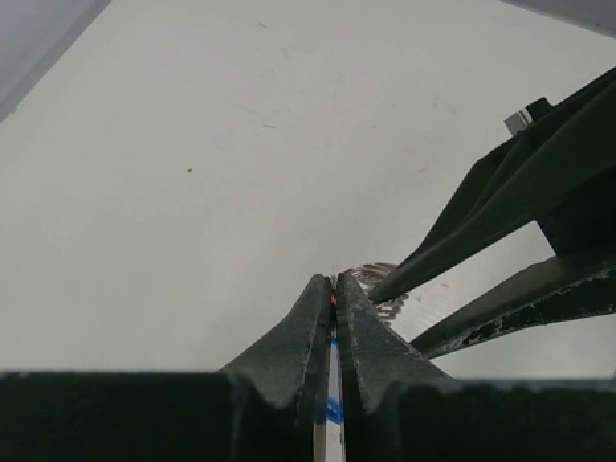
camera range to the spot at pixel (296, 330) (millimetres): 99
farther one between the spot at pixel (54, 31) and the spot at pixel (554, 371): spot at pixel (54, 31)
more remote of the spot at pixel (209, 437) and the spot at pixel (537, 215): spot at pixel (537, 215)
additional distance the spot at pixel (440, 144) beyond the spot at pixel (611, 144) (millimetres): 424
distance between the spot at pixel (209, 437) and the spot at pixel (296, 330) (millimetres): 67
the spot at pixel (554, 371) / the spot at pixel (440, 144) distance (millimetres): 255
